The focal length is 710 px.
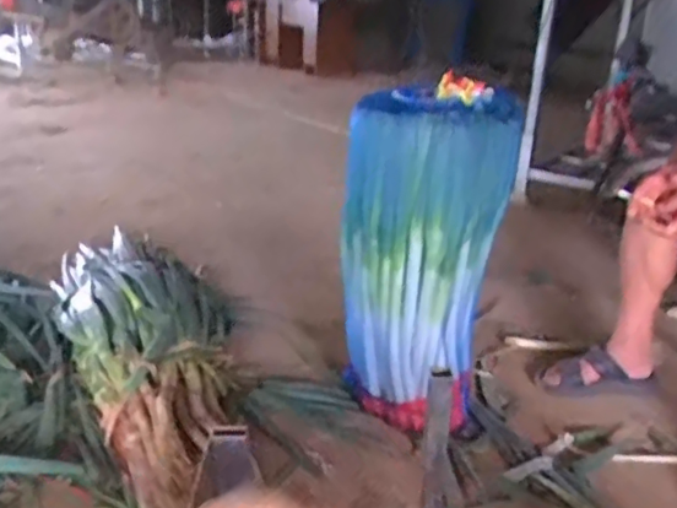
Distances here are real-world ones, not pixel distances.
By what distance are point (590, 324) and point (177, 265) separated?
1.325m

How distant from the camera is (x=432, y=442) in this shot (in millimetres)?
866

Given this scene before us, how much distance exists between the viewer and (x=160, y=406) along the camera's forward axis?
129.7 centimetres

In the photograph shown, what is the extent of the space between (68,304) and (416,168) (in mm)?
984

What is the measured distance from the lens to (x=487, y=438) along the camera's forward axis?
4.828ft

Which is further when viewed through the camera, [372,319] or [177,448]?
[372,319]

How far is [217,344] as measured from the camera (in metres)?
1.607

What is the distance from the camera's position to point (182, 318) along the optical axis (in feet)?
5.429

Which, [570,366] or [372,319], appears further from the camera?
[570,366]

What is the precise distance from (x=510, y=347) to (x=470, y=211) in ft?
2.276

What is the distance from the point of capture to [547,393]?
1.720 metres

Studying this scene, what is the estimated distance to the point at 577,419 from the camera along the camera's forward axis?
161.7 centimetres

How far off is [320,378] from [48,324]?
2.327ft

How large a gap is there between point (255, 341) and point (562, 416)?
79.5 cm

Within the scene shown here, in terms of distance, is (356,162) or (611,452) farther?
(611,452)

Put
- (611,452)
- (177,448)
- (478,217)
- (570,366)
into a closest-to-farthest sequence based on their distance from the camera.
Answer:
(177,448) → (478,217) → (611,452) → (570,366)

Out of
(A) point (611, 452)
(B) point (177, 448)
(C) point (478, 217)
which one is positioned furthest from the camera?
(A) point (611, 452)

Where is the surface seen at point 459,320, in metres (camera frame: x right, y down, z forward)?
(0.235, 0.130, 1.377)

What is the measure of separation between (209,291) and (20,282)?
0.501m

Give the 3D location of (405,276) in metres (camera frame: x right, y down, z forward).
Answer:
(0.127, 0.043, 1.346)

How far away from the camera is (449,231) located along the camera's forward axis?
1.292 metres

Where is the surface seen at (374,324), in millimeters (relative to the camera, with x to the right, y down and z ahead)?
(72, 141, 1414)

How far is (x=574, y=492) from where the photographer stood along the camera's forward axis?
4.309ft
